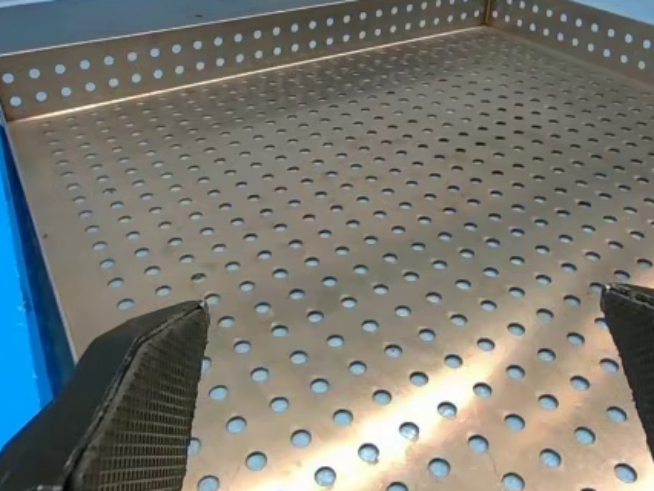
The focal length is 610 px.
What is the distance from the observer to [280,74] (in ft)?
1.514

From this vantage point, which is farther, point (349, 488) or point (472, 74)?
point (472, 74)

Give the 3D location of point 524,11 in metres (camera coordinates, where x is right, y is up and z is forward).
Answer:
(0.166, 0.197, 0.501)

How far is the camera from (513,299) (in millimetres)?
256

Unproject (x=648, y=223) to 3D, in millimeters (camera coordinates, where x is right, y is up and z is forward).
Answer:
(163, 11, 301)

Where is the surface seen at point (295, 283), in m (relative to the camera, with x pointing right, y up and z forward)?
(-0.013, -0.017, 0.267)

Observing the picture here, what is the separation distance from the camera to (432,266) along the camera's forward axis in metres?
0.275

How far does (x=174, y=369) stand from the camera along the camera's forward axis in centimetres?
9.1

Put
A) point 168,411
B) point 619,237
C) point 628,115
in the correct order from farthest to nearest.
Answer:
point 628,115
point 619,237
point 168,411

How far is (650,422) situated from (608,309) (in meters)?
0.020

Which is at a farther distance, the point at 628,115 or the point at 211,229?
the point at 628,115

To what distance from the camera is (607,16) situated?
1.441 ft

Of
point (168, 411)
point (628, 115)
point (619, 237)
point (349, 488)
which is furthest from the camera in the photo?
point (628, 115)

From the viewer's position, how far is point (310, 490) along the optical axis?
18.8 centimetres

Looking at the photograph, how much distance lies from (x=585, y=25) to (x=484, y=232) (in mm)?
260

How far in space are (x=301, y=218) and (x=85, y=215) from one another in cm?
10.9

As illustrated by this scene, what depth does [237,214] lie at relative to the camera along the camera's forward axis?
1.017 feet

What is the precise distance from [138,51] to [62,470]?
0.402 metres

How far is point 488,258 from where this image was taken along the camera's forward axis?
0.280 meters

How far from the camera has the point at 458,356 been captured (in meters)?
0.231

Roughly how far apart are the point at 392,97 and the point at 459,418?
0.273 metres

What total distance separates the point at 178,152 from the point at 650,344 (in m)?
0.311

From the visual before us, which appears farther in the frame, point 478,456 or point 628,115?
point 628,115
